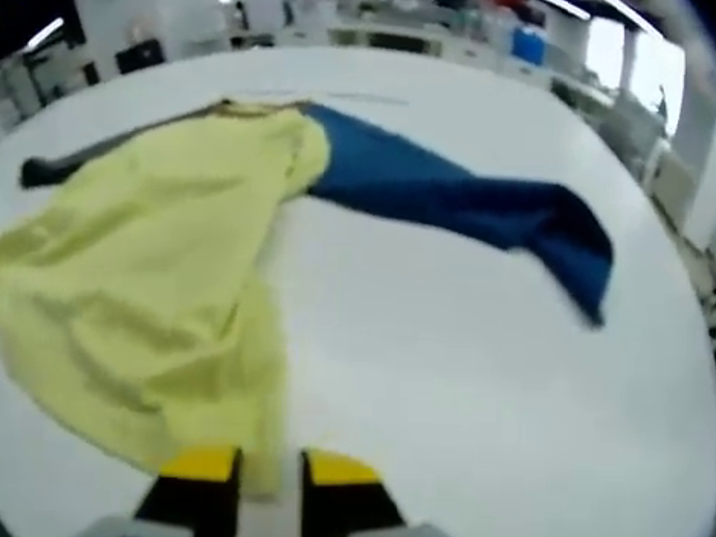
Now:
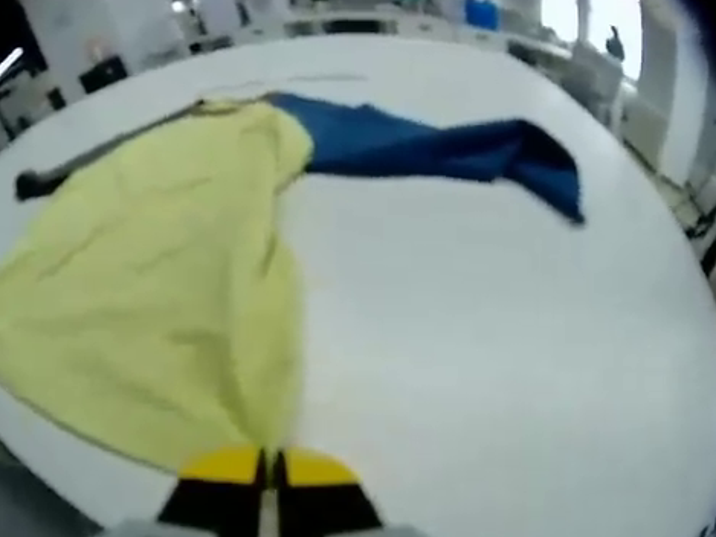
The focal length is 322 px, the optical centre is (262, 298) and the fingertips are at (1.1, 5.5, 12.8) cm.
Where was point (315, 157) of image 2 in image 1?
[324, 180]
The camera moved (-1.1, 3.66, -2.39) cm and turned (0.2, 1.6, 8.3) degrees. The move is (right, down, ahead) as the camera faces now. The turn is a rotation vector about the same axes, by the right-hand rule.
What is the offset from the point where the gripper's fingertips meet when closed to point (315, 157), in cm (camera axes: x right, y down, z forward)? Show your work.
In image 1: (324, 180)
Lens distortion: too large to triangulate
Estimated depth ≈ 23.6 cm
Right of the camera ≈ 4.2 cm
Down from the camera ≈ -11.3 cm
Offset = (right, down, depth) - fingertips = (4.2, -11.3, 23.6) - (1.1, 5.5, 12.8) = (3.1, -16.8, 10.8) cm
Between the fingers? no
